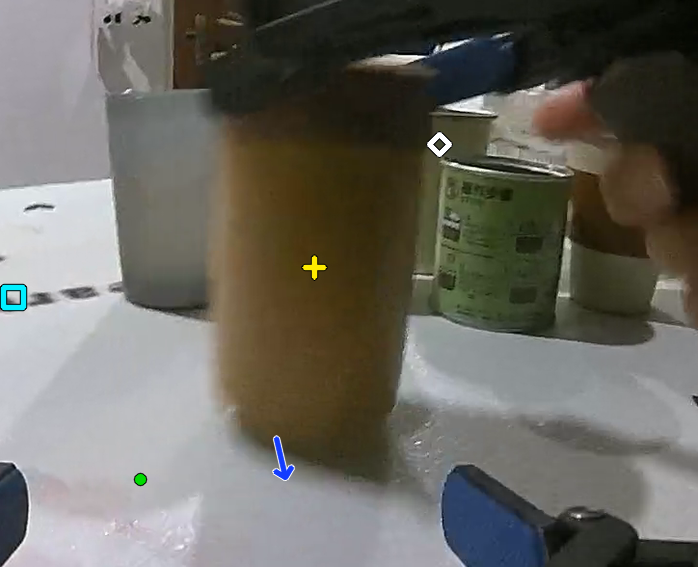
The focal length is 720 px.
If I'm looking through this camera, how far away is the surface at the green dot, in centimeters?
About 21.8 centimetres.

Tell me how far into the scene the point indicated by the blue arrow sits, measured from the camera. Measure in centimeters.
About 22.8 centimetres.

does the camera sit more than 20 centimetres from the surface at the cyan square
Yes.

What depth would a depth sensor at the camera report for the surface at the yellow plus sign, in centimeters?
About 21.4 centimetres.

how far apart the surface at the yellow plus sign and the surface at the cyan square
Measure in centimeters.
About 24.0 centimetres.

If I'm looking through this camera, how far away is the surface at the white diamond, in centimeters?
About 42.5 centimetres.

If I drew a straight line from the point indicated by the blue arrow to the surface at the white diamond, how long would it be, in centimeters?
About 25.6 centimetres.

